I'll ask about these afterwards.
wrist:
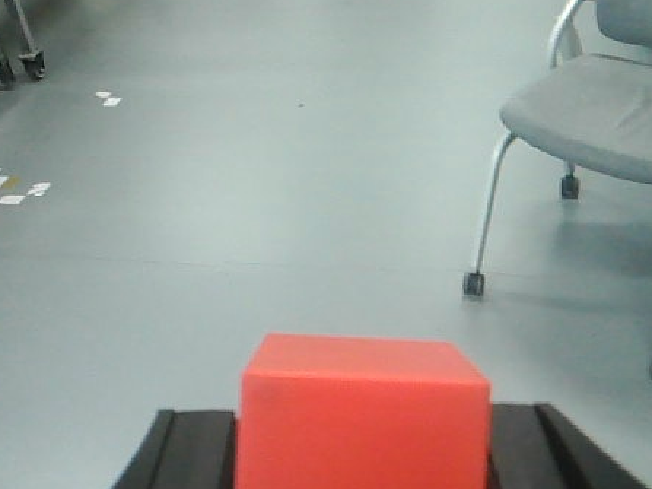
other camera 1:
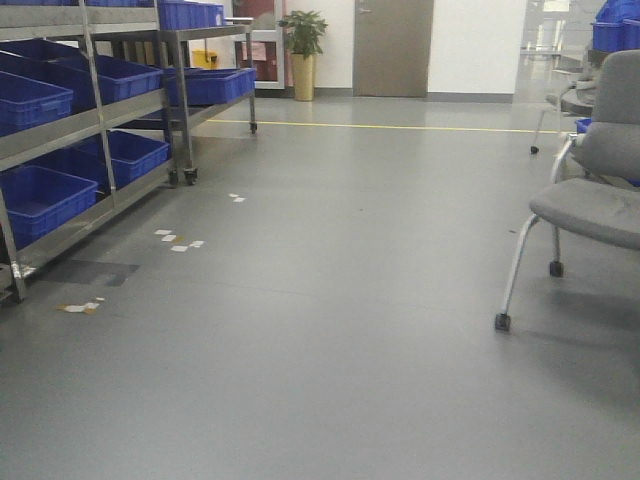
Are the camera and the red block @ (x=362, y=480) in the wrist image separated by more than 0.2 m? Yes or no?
no
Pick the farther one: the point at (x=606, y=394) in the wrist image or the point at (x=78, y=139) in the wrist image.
the point at (x=78, y=139) in the wrist image
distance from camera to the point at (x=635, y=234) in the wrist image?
1.74 m
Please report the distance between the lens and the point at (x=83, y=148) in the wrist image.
2.34 m
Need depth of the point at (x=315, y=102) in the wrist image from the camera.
2.46 m
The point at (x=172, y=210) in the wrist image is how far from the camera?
2.01 m
